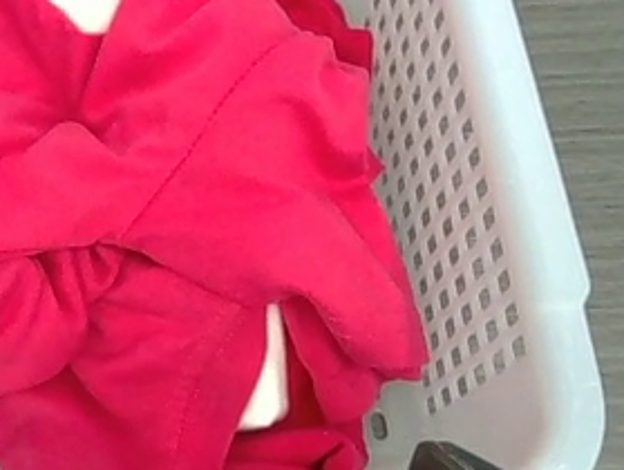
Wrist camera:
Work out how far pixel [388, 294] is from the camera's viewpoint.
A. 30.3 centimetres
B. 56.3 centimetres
A
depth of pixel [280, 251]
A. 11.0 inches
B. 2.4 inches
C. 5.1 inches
A
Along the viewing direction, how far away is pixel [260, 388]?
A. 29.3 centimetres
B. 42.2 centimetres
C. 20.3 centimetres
A
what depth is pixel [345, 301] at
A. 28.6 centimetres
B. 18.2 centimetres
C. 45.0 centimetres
A
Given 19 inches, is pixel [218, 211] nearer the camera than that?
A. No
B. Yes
B
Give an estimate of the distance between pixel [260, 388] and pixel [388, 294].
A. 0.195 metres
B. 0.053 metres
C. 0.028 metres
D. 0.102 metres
B
